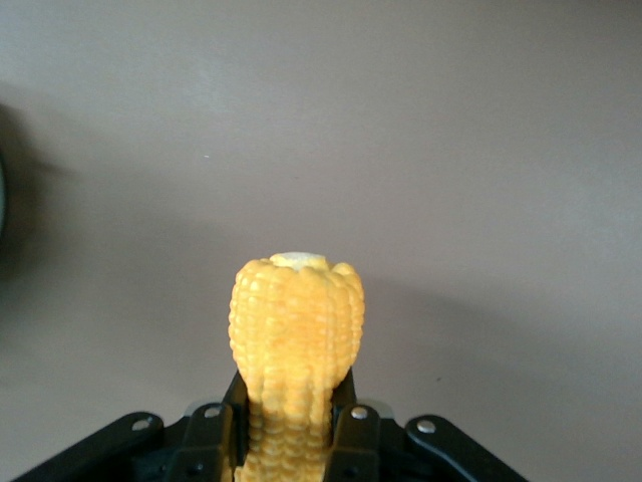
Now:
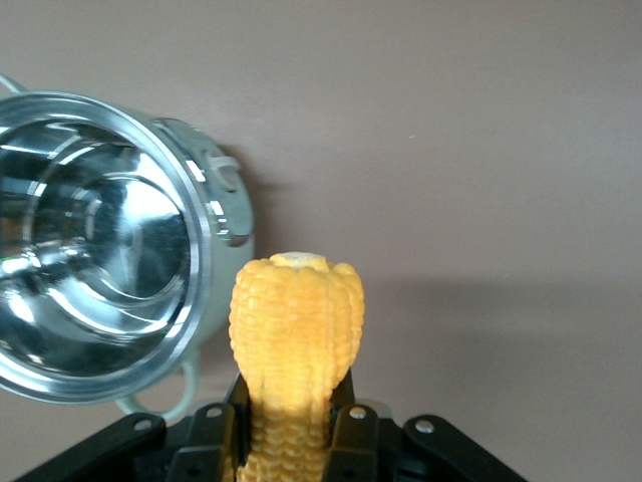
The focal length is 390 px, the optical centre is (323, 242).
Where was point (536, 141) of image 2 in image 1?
[340, 200]
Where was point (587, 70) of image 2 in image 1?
[416, 136]
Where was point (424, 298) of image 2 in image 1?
[181, 338]
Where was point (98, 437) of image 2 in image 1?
on the gripper
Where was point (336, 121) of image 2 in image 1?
[127, 112]
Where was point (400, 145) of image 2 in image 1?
[190, 160]
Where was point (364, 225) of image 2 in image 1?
[133, 239]
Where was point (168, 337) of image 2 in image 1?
out of view
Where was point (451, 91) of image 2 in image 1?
[259, 115]
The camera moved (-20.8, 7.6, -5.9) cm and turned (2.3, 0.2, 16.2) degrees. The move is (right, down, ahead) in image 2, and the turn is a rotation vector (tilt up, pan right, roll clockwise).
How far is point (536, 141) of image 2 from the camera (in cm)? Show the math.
In image 1: (340, 200)
Lens distortion: small
With the camera's turn undone = (340, 200) rotated by (-2.3, -0.2, -16.2) degrees = (328, 213)
Shift in x = 328 - 536 = -208 px
Pixels from centre = 328 - 323 = 5 px
Depth = (focal length · move right - pixels from centre · move ahead) / shift = (390 · (-20.8) - 5 · (-5.9)) / (-208) = (-8112 - (-29.5)) / (-208) = -8082.5 / (-208) = 38.9 cm
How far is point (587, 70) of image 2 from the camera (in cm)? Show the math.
In image 1: (416, 136)
Lens distortion: small
With the camera's turn undone = (416, 136) rotated by (-2.3, -0.2, -16.2) degrees = (383, 131)
Shift in x = 383 - 587 = -204 px
Pixels from centre = 383 - 323 = 60 px
Depth = (focal length · move right - pixels from centre · move ahead) / shift = (390 · (-20.8) - 60 · (-5.9)) / (-204) = (-8112 - (-354)) / (-204) = -7758 / (-204) = 38.0 cm
